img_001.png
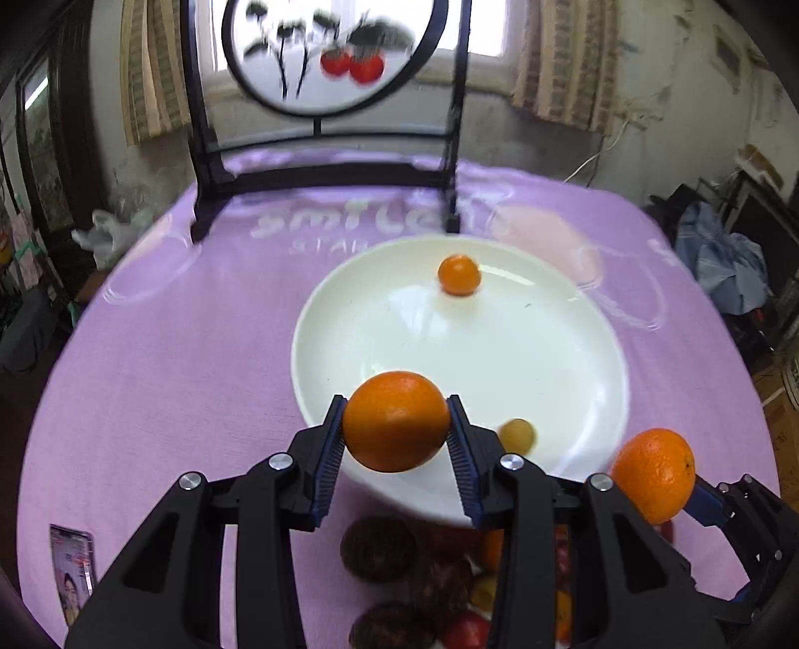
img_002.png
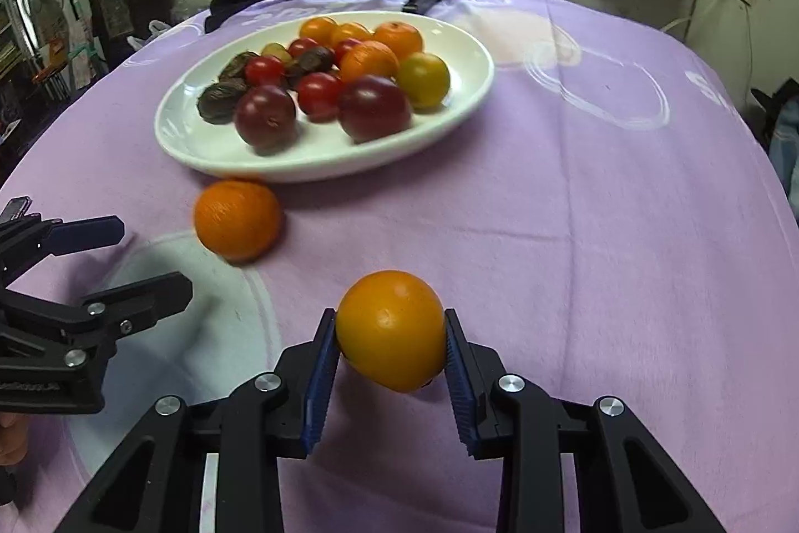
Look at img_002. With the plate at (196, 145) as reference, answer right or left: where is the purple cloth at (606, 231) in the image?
right
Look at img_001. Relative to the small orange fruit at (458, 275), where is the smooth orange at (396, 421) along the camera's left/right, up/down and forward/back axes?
left by 56 mm, down by 77 mm, back by 167 mm
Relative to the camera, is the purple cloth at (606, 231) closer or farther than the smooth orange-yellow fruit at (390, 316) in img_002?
farther
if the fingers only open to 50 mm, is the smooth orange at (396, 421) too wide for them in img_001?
no
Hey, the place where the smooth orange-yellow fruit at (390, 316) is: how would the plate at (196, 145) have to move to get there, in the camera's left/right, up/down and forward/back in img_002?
right by 139 mm, down by 87 mm, back by 110 mm
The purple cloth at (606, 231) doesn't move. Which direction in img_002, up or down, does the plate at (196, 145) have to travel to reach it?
down
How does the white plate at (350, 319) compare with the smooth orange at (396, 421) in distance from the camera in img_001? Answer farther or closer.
farther
